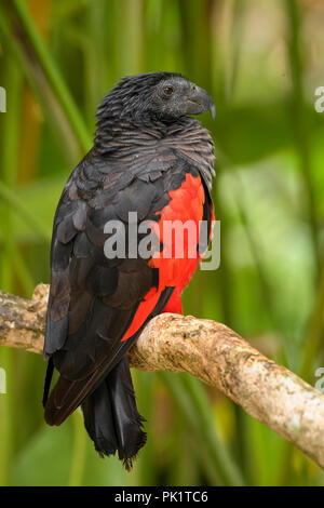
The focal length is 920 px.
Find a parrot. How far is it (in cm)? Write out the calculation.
Position in the image: (124, 276)
Edges: (95, 448), (166, 71)
Size in the image = √((166 - 95)² + (448 - 71)²) = 384 px
True size ≈ 42.0 cm
Depth = focal length × true size / size in the image = 920 × 42.0 / 384 = 100.6 cm
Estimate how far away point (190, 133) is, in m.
1.121
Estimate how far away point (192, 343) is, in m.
0.855
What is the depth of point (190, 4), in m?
1.151
